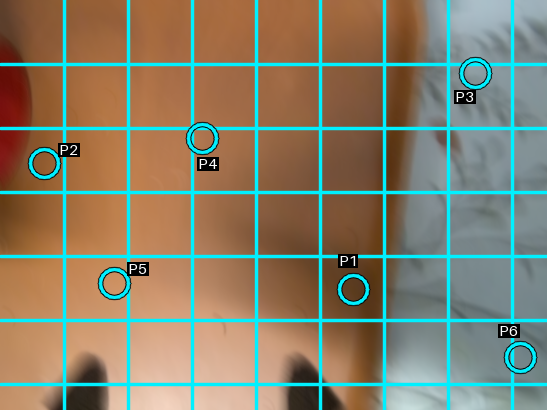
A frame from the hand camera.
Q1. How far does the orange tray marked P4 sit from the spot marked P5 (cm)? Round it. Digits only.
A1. 7

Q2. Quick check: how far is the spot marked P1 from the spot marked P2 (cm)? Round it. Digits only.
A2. 15

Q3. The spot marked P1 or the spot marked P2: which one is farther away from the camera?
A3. spot marked P2

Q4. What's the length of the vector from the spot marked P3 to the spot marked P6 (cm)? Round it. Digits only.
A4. 8

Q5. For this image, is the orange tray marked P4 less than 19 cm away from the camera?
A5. yep

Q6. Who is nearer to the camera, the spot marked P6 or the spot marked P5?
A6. spot marked P6

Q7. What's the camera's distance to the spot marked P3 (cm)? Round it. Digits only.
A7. 13

